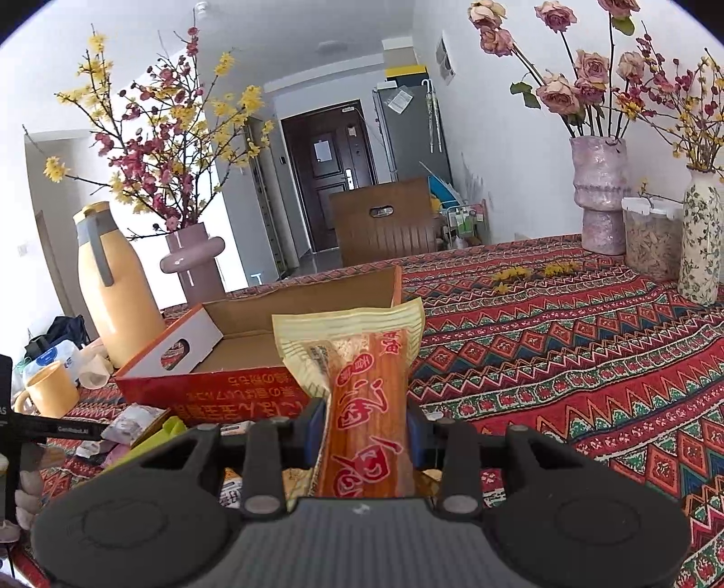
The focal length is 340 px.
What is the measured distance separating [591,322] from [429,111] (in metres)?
2.982

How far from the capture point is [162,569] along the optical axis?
3.4 centimetres

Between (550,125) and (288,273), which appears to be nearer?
(550,125)

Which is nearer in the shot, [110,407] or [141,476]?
[141,476]

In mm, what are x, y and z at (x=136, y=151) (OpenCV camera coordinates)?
(-395, -305, 429)

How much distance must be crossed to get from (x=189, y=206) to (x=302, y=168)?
14.334 ft

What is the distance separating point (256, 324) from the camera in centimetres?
50.8

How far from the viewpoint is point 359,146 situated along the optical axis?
14.135ft

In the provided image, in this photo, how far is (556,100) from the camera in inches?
14.53

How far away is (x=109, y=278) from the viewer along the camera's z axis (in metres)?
0.448

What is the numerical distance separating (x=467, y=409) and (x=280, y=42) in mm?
3907

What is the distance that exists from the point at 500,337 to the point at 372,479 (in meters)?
0.304

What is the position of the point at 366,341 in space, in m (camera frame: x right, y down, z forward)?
(0.002, 0.007, 0.149)

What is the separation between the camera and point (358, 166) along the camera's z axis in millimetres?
4429

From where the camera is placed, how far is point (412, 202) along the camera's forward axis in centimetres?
120.2

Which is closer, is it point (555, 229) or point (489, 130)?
point (555, 229)

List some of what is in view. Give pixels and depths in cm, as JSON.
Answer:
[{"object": "long sausage snack", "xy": [366, 402], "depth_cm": 12.3}]

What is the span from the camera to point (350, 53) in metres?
3.098
